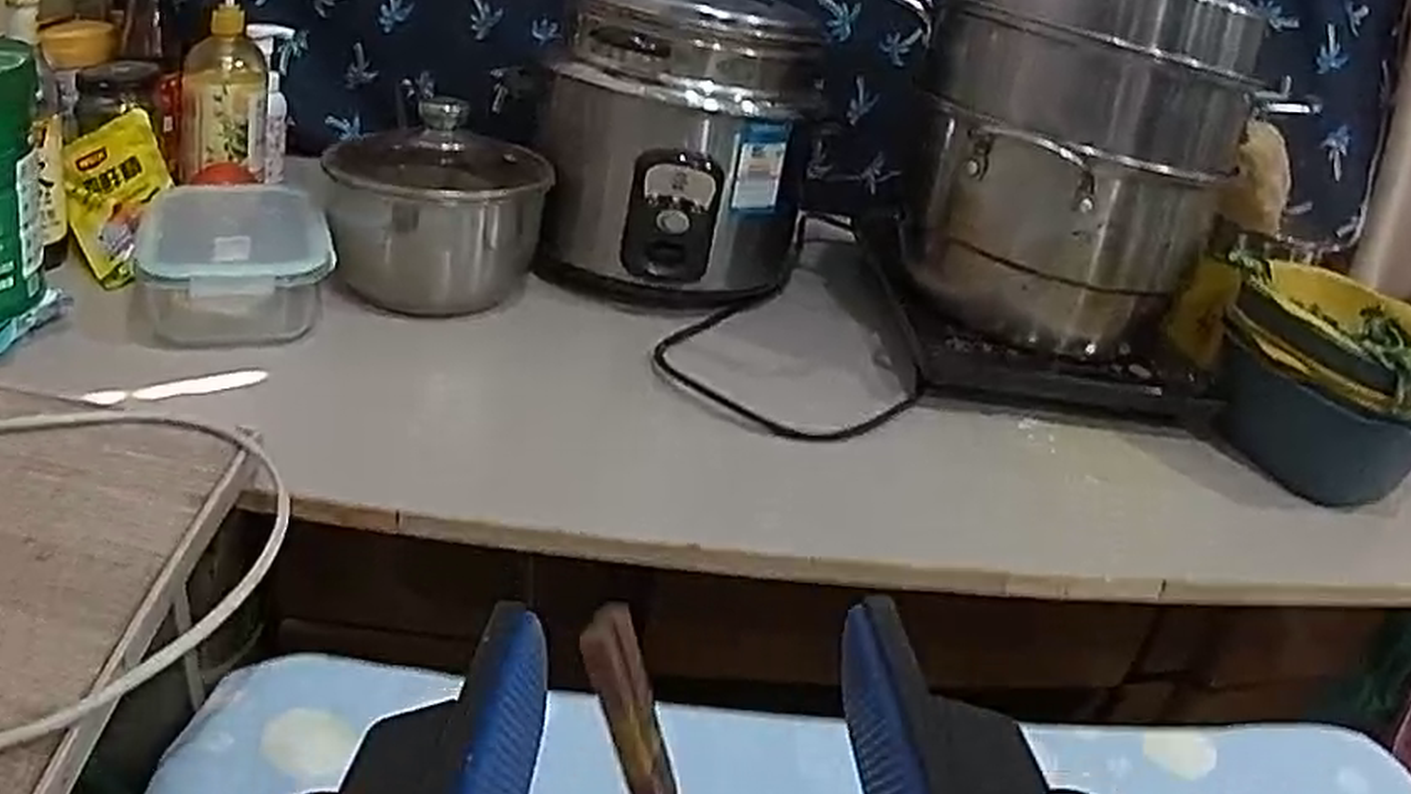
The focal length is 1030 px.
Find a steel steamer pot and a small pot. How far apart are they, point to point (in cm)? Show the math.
Steel steamer pot: at (1091, 143), depth ≈ 70.7 cm
Small pot: at (438, 218), depth ≈ 74.9 cm
Gap across the image ≈ 48.6 cm
Depth gap = 74.9 − 70.7 = 4.2 cm
Straight-line distance = √(gap across the image² + depth gap²) = √(48.6² + 4.2²) = 48.8 cm
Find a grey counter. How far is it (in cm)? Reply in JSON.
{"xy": [863, 459], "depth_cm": 68.9}
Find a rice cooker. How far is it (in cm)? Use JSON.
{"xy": [681, 159], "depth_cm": 79.6}
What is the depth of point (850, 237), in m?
1.13
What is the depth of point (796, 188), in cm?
87.7
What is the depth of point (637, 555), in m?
0.57
